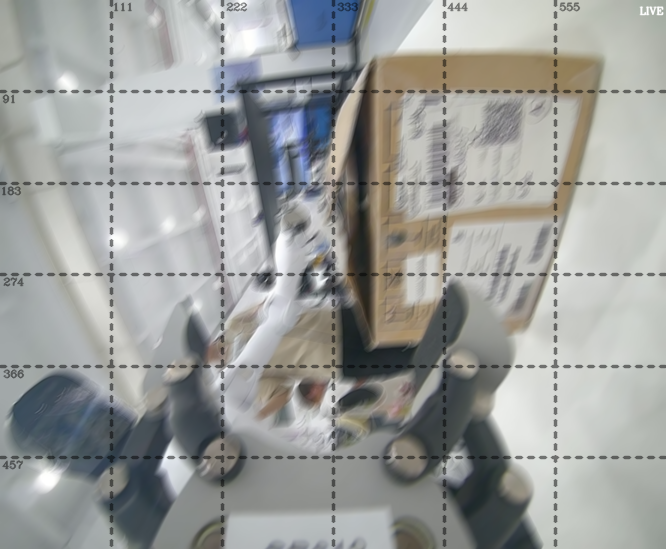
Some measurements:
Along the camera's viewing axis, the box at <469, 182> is 182 mm out.
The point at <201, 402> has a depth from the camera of 71 mm.
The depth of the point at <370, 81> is 155 mm.
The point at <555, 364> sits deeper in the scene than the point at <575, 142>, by 52 mm.
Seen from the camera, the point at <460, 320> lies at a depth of 82 mm.
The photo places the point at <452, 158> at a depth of 174 mm.
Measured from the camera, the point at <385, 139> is 167 mm away.
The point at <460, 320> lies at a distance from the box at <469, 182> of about 144 mm.
